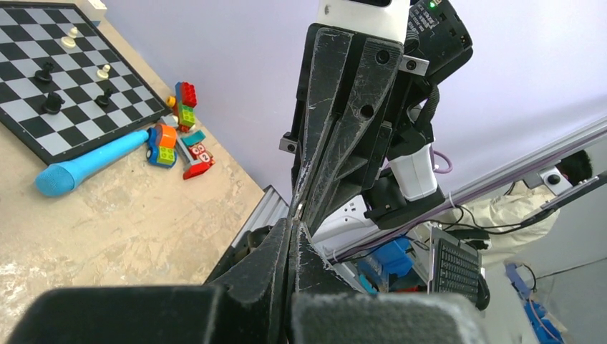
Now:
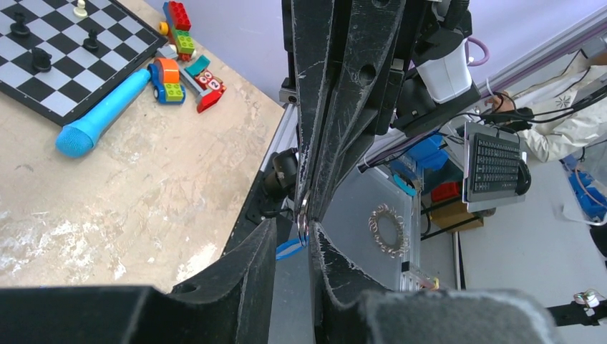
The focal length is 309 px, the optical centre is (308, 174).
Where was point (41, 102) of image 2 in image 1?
[37, 139]
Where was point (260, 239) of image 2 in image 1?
[281, 238]
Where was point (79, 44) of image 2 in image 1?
[92, 98]
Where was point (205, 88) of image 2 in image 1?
[195, 158]
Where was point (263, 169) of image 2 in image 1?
[234, 245]
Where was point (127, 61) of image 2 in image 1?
[131, 121]
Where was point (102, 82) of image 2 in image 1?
[102, 133]
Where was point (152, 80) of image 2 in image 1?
[149, 142]
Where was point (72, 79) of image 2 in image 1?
[75, 125]
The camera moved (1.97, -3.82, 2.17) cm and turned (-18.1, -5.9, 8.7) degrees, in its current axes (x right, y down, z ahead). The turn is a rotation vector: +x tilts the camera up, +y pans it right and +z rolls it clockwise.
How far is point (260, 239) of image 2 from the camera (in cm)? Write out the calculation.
In image 1: (281, 238)
Lens distortion: small
Corrected for the turn = (281, 238) rotated by (18.1, 5.9, -8.7) degrees = (316, 140)
Parallax in y = 140 - 239 = -99 px
Pixels from centre = 140 - 174 = -34 px
Depth = (focal length * move down - pixels from centre * move ahead) / parallax = (309 * (-3.82) - (-34) * 2.17) / (-99) = (-1180.38 - (-73.78)) / (-99) = -1106.6 / (-99) = 11.2 cm
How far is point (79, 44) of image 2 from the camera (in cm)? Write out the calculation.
In image 1: (92, 98)
Lens distortion: small
Corrected for the turn = (92, 98) rotated by (18.1, 5.9, -8.7) degrees = (98, 27)
Parallax in x = 98 - 79 = 19 px
Pixels from centre = 98 - 308 = -210 px
Depth = (focal length * move right - pixels from centre * move ahead) / parallax = (309 * 1.97 - (-210) * 2.17) / 19 = (608.73 - (-455.7)) / 19 = 1064.43 / 19 = 56.0 cm
